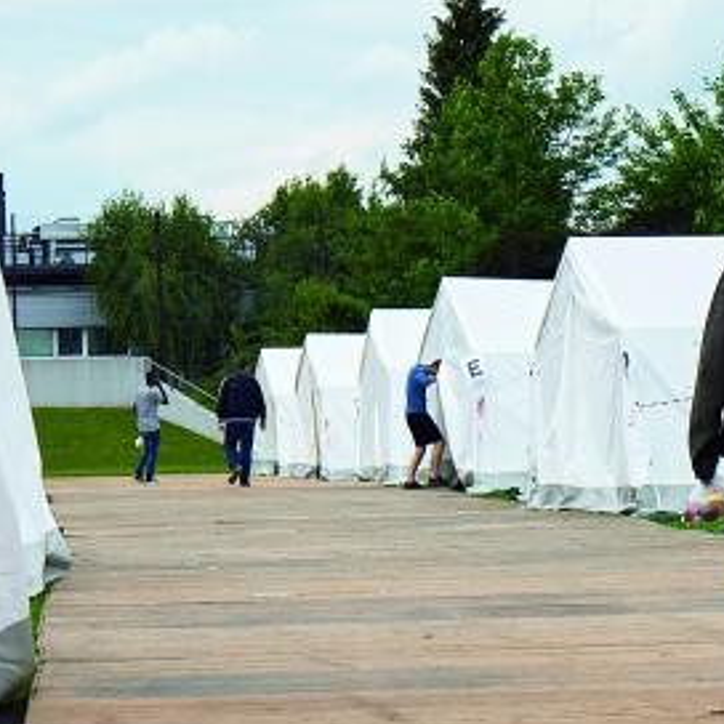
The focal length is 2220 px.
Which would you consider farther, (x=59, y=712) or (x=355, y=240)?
(x=355, y=240)

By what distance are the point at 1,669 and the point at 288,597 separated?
4.52 metres

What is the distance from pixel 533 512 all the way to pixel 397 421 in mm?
13446

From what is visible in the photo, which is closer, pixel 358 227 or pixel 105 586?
pixel 105 586

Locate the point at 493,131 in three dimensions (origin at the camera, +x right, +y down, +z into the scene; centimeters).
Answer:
(425, -743, 7174)

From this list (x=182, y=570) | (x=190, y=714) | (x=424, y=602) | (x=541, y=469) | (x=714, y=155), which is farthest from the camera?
(x=714, y=155)

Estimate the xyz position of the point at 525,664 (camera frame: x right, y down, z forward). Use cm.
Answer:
(67, 123, 905)

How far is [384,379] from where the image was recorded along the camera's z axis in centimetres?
3706

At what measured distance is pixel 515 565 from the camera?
14.9 m

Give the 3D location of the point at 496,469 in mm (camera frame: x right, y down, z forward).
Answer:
(1739, 1397, 28776)

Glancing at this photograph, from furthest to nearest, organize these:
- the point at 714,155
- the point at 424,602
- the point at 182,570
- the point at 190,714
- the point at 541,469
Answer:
the point at 714,155 > the point at 541,469 > the point at 182,570 > the point at 424,602 > the point at 190,714

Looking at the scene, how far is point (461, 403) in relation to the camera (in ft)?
98.5

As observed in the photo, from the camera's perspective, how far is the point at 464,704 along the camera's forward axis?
784 cm

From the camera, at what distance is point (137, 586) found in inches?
527

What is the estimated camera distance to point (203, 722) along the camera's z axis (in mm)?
7405

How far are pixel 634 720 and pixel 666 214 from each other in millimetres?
59497

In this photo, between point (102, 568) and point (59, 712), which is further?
point (102, 568)

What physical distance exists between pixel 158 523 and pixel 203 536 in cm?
253

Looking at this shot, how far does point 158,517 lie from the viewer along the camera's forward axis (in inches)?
886

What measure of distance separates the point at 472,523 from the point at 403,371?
16.0 meters

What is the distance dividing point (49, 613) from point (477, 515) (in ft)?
37.6

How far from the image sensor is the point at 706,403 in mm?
7960

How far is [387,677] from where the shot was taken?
866 centimetres
